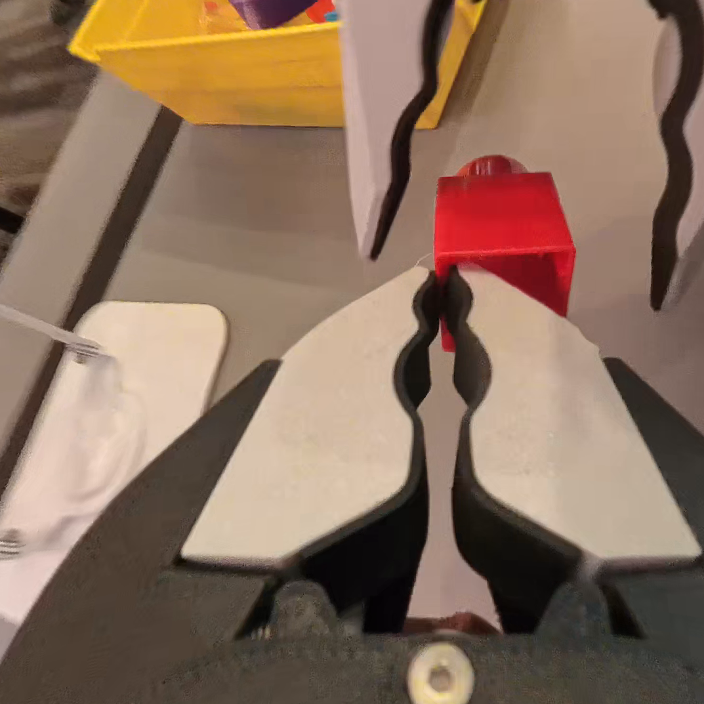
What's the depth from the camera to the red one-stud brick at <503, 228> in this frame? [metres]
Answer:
roughly 0.120 metres
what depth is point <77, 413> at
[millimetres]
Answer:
roughly 441 millimetres
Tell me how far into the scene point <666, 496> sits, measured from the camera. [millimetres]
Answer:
roughly 65 millimetres
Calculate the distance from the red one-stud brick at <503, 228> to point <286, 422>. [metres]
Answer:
roughly 0.070 metres
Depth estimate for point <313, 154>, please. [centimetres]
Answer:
roughly 40.2 centimetres
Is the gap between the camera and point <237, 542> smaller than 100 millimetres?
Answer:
yes
